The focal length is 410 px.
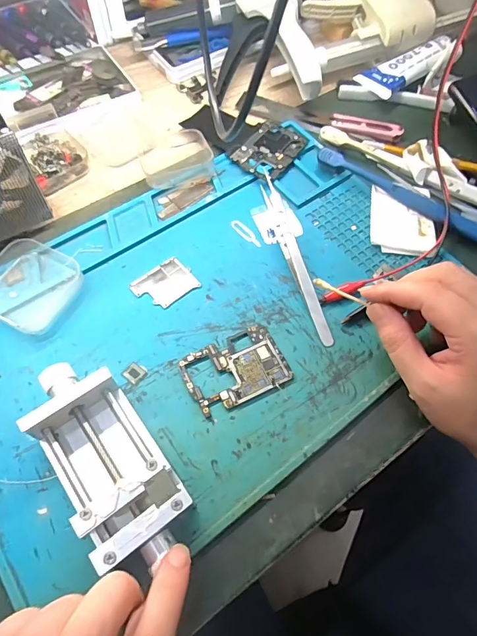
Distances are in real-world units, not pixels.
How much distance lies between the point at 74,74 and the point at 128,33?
80 millimetres

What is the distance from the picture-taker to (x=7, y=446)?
26.0 cm

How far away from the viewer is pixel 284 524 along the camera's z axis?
0.808 ft

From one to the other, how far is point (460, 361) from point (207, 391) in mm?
157

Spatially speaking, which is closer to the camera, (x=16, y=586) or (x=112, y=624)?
(x=112, y=624)

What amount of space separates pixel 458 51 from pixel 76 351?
1.505 feet

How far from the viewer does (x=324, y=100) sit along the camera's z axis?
1.406 feet

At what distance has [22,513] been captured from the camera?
0.242m

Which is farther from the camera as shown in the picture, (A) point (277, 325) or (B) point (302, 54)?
(B) point (302, 54)

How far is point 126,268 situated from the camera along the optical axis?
323 millimetres

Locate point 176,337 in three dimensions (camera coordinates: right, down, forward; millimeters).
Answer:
(-45, 14, 298)

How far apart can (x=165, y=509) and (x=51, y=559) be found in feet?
0.254

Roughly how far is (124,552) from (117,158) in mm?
324

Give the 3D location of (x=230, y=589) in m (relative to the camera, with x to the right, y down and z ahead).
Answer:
(-0.005, 0.152, 0.230)

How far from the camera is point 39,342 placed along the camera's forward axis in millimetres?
291

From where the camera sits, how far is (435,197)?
36.6 cm

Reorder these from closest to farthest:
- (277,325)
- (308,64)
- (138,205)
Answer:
(277,325)
(138,205)
(308,64)

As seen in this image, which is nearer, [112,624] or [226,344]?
[112,624]

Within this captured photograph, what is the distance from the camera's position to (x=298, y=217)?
353 millimetres

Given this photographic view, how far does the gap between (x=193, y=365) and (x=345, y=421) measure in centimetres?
11.0

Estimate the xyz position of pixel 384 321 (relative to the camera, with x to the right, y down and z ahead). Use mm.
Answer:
(96, 2, 269)

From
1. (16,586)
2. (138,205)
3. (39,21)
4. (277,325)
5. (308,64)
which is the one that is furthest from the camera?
(39,21)

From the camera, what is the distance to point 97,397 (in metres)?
0.262
